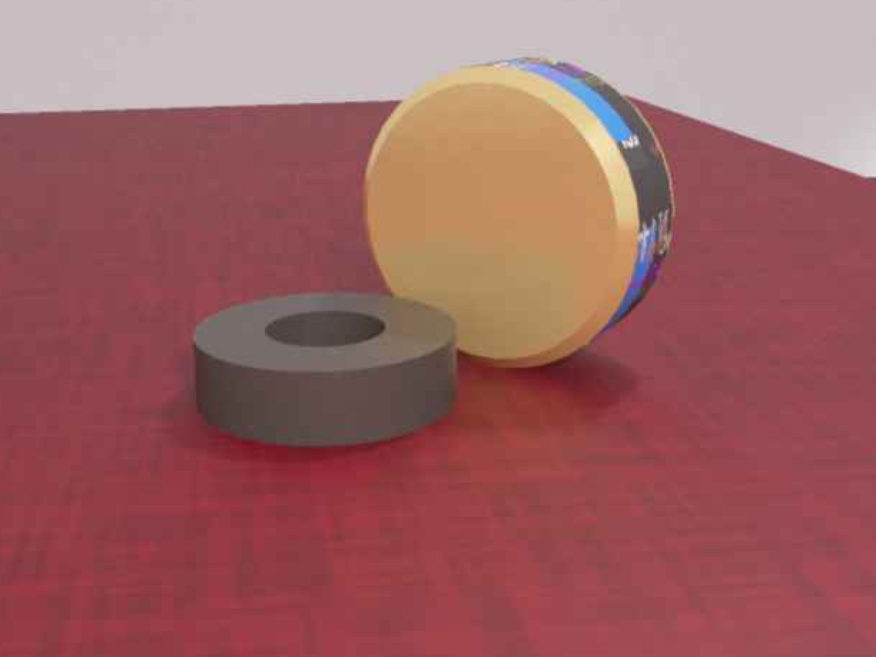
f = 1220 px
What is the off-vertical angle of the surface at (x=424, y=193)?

0 deg

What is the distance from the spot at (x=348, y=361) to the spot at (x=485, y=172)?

0.070 m

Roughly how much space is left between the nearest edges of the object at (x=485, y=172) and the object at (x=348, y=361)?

0.004 m

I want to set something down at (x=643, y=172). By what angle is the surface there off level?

71 deg

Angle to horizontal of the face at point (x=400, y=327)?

0 deg

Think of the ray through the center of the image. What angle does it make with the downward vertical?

73 deg

